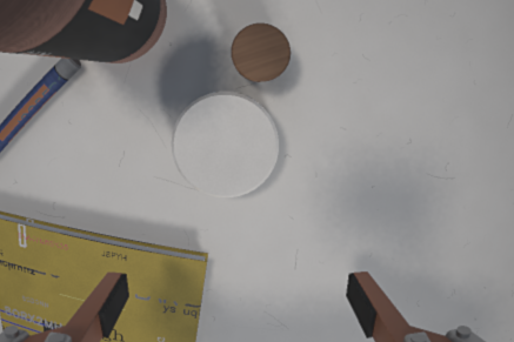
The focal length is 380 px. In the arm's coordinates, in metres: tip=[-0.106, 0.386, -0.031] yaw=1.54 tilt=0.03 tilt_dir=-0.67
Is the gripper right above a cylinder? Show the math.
Cylinder: at (225, 143)
Spot straight below the gripper: (239, 230)
Gap right in the picture ≈ -0.005 m
Gap up in the picture ≈ 0.048 m
Picture right, in the arm's axes = (cos(yaw), sin(yaw)) = (cos(1.54), sin(1.54)) = (0.031, 1.000)
Picture up, in the arm's axes = (-sin(yaw), cos(yaw)) = (-1.000, 0.031)
Move = gap right · picture right + gap up · picture up = -0.005 · (0.031, 1.000) + 0.048 · (-1.000, 0.031) = (-0.048, -0.004) m
Goal = tip + move = (-0.106, 0.386) + (-0.048, -0.004) = (-0.154, 0.382) m
Distance to move = √((-0.048)² + (-0.004)²) = 0.048 m
Lined up (within 0.02 m)? 0.048 ≥ 0.02, so no
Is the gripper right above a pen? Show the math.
Pen: at (25, 111)
Spot straight below the gripper: (239, 230)
Gap right in the picture ≈ -0.107 m
Gap up in the picture ≈ 0.065 m
Picture right, in the arm's axes = (cos(yaw), sin(yaw)) = (cos(1.54), sin(1.54)) = (0.031, 1.000)
Picture up, in the arm's axes = (-sin(yaw), cos(yaw)) = (-1.000, 0.031)
Move = gap right · picture right + gap up · picture up = -0.107 · (0.031, 1.000) + 0.065 · (-1.000, 0.031) = (-0.068, -0.105) m
Goal = tip + move = (-0.106, 0.386) + (-0.068, -0.105) = (-0.174, 0.281) m
Distance to move = √((-0.068)² + (-0.105)²) = 0.125 m
Lined up (within 0.02 m)? 0.125 ≥ 0.02, so no
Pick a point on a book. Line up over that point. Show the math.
Book: at (141, 337)
Spot straight below the gripper: (239, 230)
Gap right in the picture ≈ -0.055 m
Gap up in the picture ≈ -0.065 m
Picture right, in the arm's axes = (cos(yaw), sin(yaw)) = (cos(1.54), sin(1.54)) = (0.031, 1.000)
Picture up, in the arm's axes = (-sin(yaw), cos(yaw)) = (-1.000, 0.031)
Move = gap right · picture right + gap up · picture up = -0.055 · (0.031, 1.000) + (-0.065) · (-1.000, 0.031) = (0.063, -0.057) m
Goal = tip + move = (-0.106, 0.386) + (0.063, -0.057) = (-0.043, 0.329) m
Distance to move = √(0.063² + (-0.057)²) = 0.085 m
Already lined up (within 0.02 m)? 0.085 ≥ 0.02, so no
